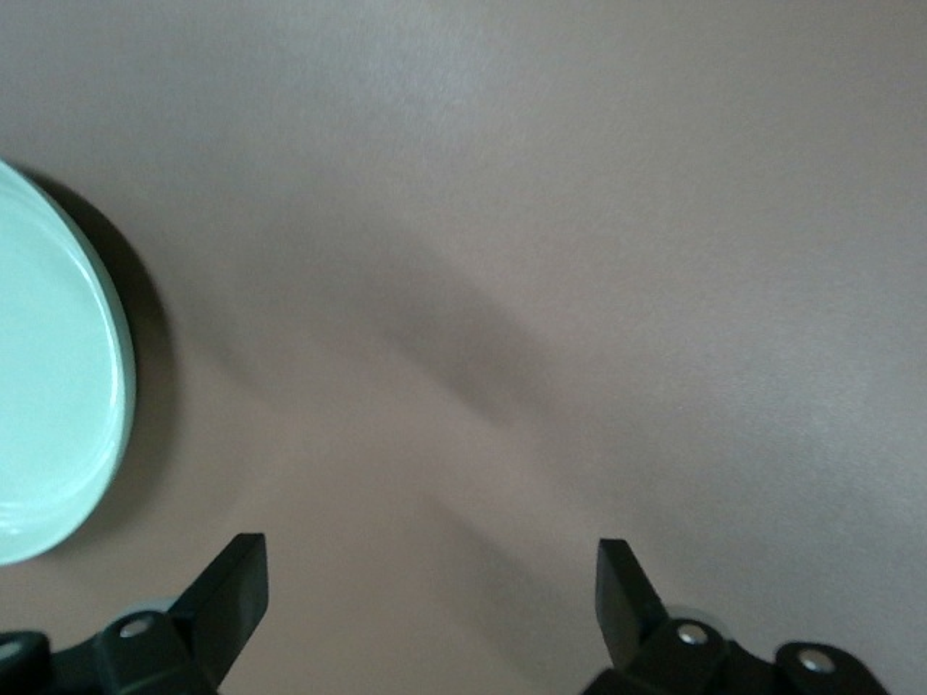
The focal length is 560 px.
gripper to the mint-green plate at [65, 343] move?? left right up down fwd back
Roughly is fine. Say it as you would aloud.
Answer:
Left: eighteen centimetres, up: six centimetres, forward: ten centimetres
